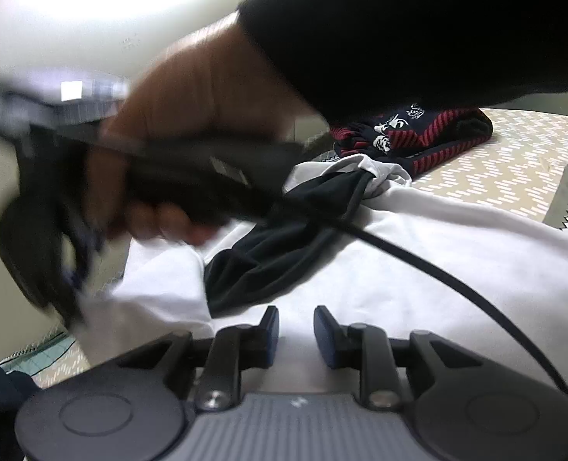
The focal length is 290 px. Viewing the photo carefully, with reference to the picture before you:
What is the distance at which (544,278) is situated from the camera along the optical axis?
0.129m

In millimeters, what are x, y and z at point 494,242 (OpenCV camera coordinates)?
(159, 6, 177)

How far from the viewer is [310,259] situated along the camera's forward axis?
0.793ft

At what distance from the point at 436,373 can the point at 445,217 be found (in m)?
0.194

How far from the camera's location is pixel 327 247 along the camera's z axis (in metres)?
0.256

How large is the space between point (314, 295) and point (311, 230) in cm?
7.7

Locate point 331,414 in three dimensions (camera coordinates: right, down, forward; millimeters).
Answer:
(10, 40, 53)

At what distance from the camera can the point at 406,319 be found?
6.28 inches

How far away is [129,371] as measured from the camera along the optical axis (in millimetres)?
64

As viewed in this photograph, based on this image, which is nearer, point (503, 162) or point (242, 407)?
point (242, 407)

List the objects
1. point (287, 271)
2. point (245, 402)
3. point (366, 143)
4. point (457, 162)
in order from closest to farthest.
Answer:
point (245, 402) < point (287, 271) < point (457, 162) < point (366, 143)

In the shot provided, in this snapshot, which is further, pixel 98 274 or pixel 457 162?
pixel 98 274

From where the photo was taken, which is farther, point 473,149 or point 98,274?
point 98,274

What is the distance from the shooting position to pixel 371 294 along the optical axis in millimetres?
189

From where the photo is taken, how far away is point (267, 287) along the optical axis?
0.227 metres

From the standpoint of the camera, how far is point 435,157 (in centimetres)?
32.9

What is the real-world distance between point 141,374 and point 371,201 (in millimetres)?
263

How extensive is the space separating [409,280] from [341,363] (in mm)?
110

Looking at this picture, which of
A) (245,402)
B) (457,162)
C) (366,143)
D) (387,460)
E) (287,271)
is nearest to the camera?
(387,460)

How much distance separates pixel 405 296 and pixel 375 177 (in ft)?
0.464

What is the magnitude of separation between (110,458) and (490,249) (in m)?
0.235

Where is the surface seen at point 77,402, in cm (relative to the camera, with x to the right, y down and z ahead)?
(-5.2, 4.0, 4.8)

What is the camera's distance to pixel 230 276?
0.243 m
